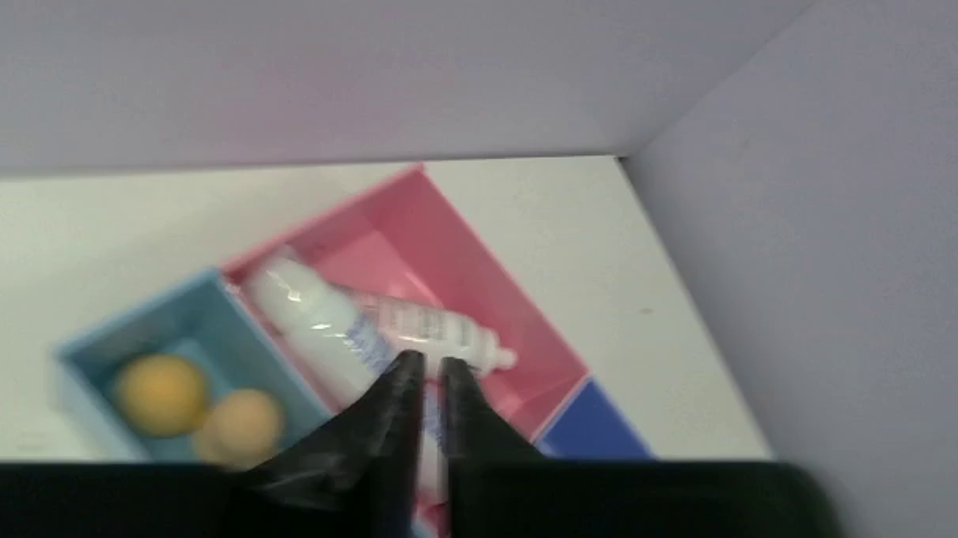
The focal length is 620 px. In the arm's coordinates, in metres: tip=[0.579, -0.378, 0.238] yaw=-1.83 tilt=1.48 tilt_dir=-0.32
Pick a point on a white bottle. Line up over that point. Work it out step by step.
White bottle: pixel (431, 331)
Where the gripper would land: (218, 534)
Offset right in the picture ≈ 0.084 m
Offset up in the picture ≈ 0.112 m
Picture right, in the arm's axes = (cos(yaw), sin(yaw)) = (cos(-1.83), sin(-1.83)) = (-0.256, -0.967)
Picture up, in the arm's axes = (-sin(yaw), cos(yaw)) = (0.967, -0.256)
Move = offset right · picture right + offset up · picture up = 0.084 · (-0.256, -0.967) + 0.112 · (0.967, -0.256) = (0.087, -0.110) m
Goal = tip + move = (0.579, -0.378) + (0.087, -0.110) = (0.666, -0.488) m
Distance to move = √(0.087² + (-0.110)²) = 0.140 m
Lined up already (within 0.02 m)? 0.140 ≥ 0.02, so no
